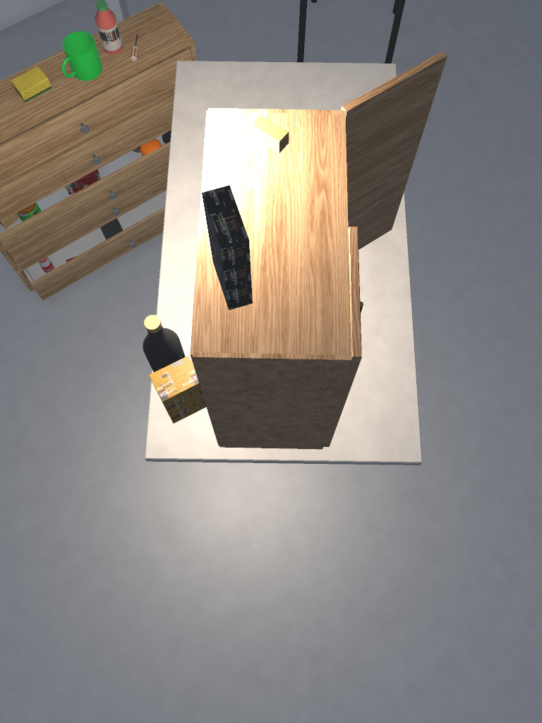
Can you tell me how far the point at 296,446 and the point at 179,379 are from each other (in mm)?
299

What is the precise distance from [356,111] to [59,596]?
1804 millimetres

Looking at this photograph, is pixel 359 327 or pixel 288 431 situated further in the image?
pixel 288 431

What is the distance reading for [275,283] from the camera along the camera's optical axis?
3.247ft

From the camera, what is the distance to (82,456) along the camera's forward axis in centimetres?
235.2

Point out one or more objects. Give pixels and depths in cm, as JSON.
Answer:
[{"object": "box", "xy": [229, 246], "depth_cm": 81.0}, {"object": "block", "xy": [269, 134], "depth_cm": 104.9}]

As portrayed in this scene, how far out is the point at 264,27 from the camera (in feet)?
9.984

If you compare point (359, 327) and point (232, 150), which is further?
point (232, 150)

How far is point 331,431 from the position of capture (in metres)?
1.339

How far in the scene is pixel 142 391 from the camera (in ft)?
7.993

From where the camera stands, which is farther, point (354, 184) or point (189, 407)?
point (189, 407)

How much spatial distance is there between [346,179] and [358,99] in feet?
0.527

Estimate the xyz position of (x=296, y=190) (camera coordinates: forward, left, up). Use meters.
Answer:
(1.047, -0.040, 0.268)

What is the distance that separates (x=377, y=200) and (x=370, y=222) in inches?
3.18

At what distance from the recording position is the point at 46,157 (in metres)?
2.045

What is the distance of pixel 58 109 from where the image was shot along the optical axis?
1.939 m

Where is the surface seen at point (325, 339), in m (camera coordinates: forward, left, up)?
(0.958, -0.078, 0.031)

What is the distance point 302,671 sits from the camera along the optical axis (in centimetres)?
211.4
